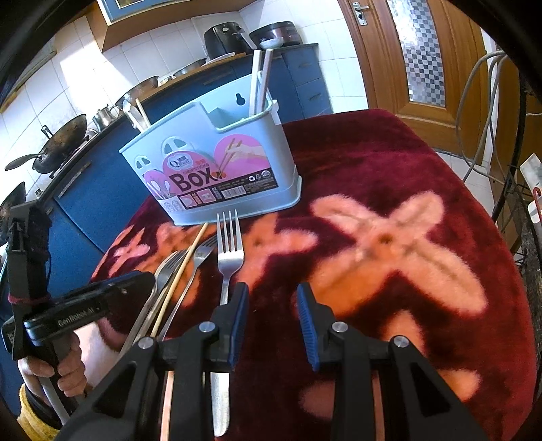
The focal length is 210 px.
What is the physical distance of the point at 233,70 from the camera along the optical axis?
682mm

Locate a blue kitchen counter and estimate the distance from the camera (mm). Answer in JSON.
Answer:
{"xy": [102, 176], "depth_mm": 484}

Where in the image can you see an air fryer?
(224, 37)

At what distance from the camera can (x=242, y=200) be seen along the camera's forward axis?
0.228 meters

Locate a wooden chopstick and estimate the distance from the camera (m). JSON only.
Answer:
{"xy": [181, 271], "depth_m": 0.201}

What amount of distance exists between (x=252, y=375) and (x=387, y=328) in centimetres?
9.0

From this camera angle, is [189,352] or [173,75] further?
[173,75]

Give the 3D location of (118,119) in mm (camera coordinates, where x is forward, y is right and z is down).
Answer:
(447, -485, -367)

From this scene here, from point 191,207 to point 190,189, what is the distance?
0.097 feet

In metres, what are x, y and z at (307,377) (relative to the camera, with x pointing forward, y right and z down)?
(0.103, 0.021, 0.085)

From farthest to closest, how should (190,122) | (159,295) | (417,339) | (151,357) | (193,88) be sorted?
(193,88) → (159,295) → (190,122) → (417,339) → (151,357)

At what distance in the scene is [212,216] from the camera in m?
0.250

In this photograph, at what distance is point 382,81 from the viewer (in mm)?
920

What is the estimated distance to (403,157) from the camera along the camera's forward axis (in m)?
0.219

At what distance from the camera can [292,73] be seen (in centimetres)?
93.0

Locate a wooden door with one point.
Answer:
(417, 51)

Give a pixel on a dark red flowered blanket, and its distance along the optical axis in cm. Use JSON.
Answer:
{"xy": [407, 190], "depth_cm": 18.2}

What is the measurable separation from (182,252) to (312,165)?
0.657ft

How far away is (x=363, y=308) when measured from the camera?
0.119 metres

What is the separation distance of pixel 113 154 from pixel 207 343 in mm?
712

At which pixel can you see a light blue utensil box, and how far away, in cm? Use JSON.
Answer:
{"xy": [217, 170], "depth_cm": 19.8}

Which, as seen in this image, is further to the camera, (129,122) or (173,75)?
(173,75)

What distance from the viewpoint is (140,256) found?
25.7 cm
